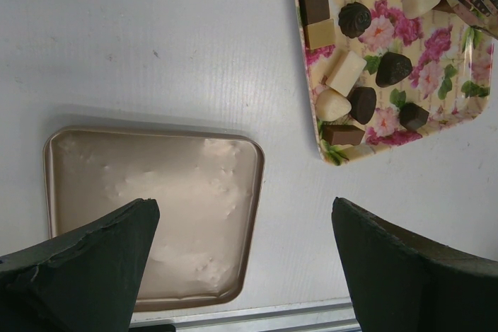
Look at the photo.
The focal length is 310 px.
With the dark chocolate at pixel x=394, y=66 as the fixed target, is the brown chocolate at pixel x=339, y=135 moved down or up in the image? up
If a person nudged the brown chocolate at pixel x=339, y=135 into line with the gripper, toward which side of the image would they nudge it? left
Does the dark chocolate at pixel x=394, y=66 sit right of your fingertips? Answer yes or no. yes
